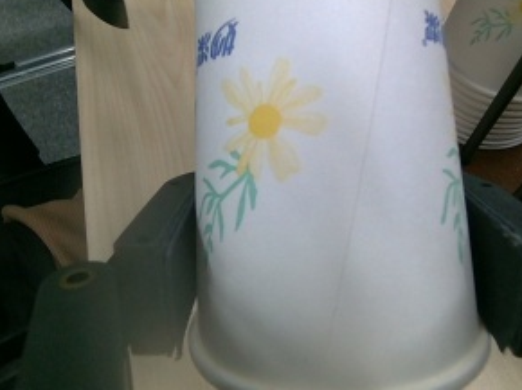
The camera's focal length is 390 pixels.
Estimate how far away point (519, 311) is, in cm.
6.3
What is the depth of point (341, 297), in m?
0.06
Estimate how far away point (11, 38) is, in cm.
133.6
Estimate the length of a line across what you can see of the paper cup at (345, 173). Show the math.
Actual span ~ 4.4 cm
Edge pixels: (197, 173), (459, 173)
Apparent span = 459 - 197 = 262 px
